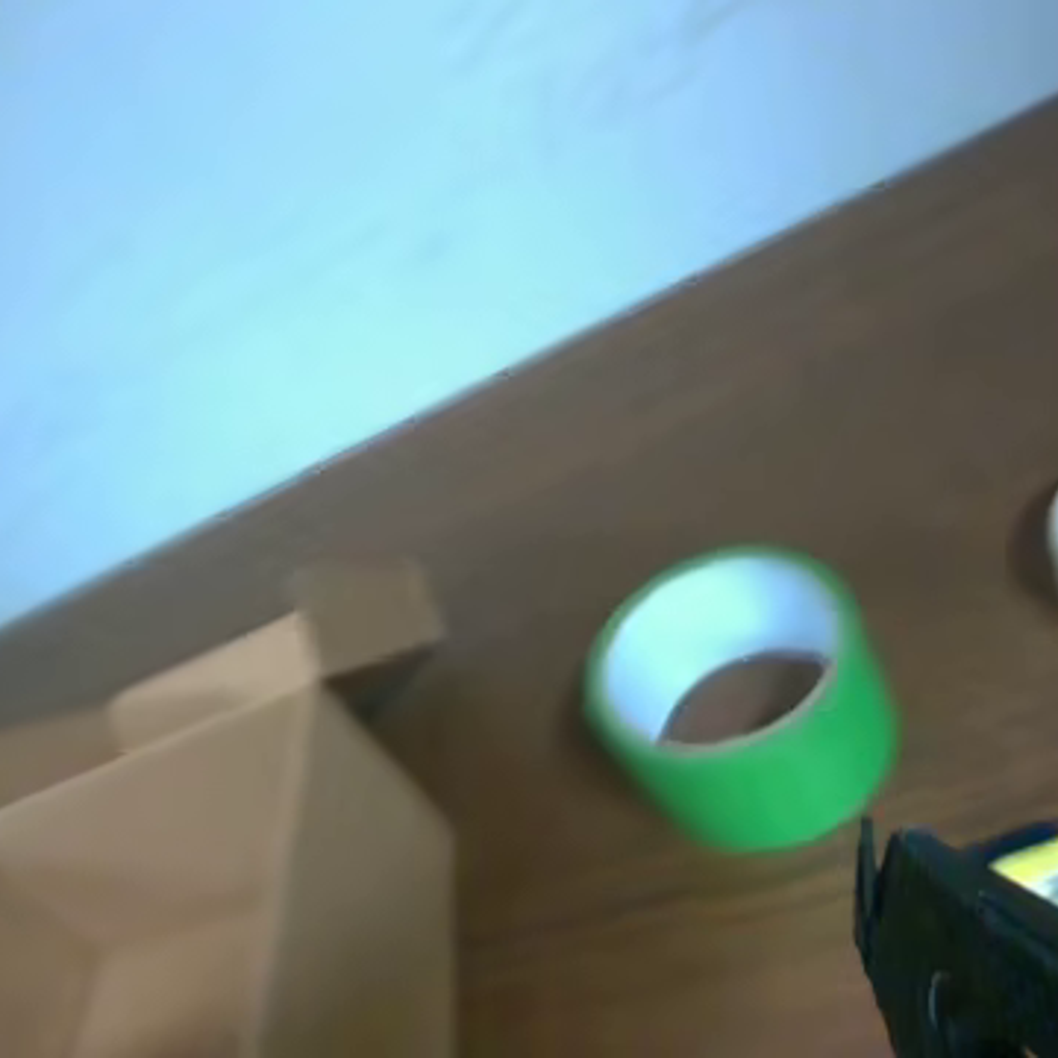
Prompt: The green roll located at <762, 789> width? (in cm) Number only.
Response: 8.3

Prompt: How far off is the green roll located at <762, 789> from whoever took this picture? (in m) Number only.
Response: 0.287

